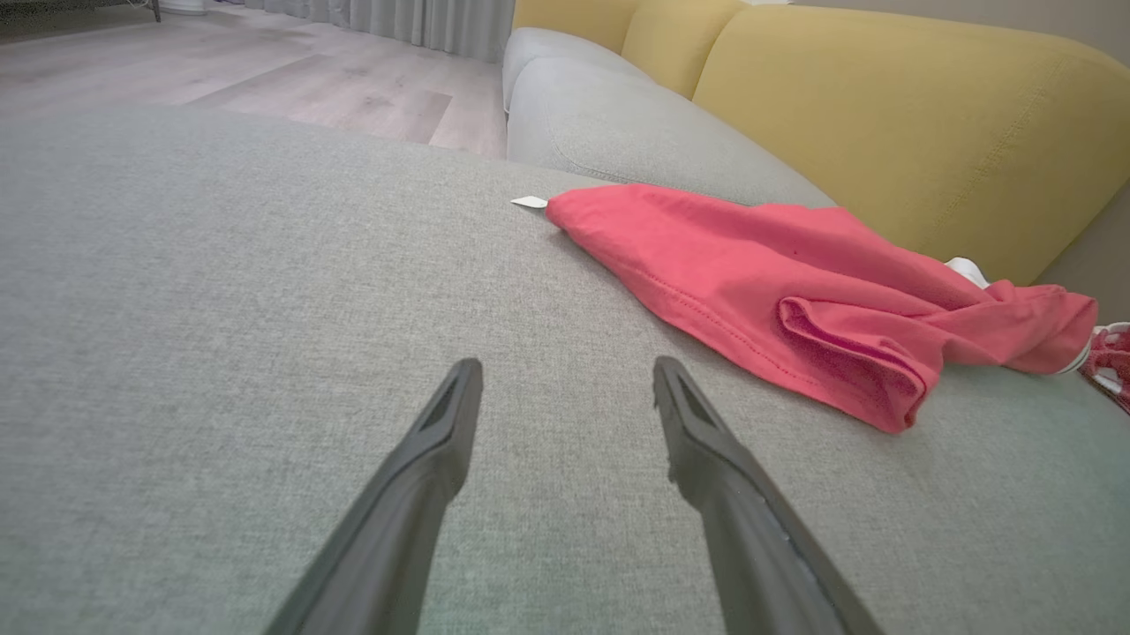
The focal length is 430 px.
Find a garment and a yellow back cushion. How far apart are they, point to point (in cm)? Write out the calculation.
Garment: pixel (830, 310), depth ≈ 23.6 cm
Yellow back cushion: pixel (951, 122), depth ≈ 63.7 cm
Offset across the image ≈ 54.9 cm
Depth offset = 63.7 − 23.6 = 40.1 cm
Total distance = √(offset across the image² + depth offset²) = √(54.9² + 40.1²) = 68.0 cm
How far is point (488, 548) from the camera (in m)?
0.131
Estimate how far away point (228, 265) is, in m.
0.186
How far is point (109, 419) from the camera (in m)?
0.127
